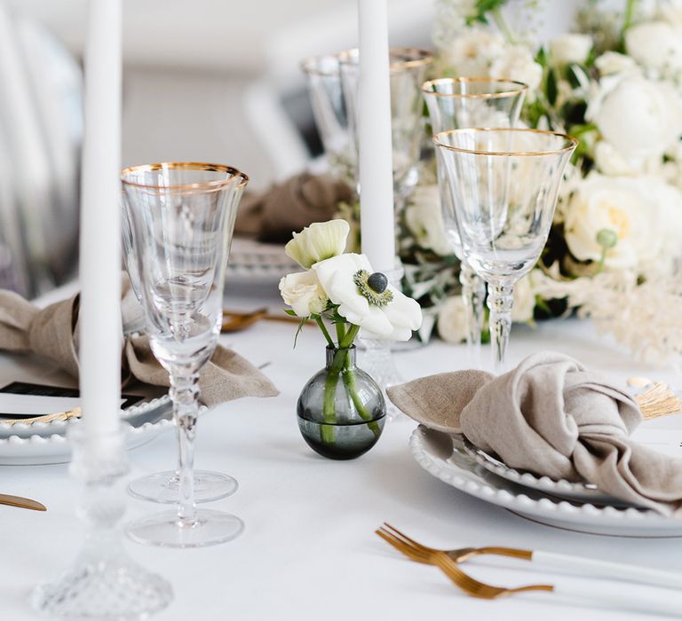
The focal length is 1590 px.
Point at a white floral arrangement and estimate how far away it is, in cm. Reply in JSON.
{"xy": [344, 290], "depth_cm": 89.9}
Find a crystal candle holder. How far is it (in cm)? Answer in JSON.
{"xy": [102, 544], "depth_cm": 76.5}
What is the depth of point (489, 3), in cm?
138.2
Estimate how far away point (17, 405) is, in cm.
97.4
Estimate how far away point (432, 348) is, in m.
1.214
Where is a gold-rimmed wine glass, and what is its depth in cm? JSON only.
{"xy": [464, 114], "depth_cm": 113.0}
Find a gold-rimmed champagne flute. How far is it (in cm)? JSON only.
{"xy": [182, 311], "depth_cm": 83.9}
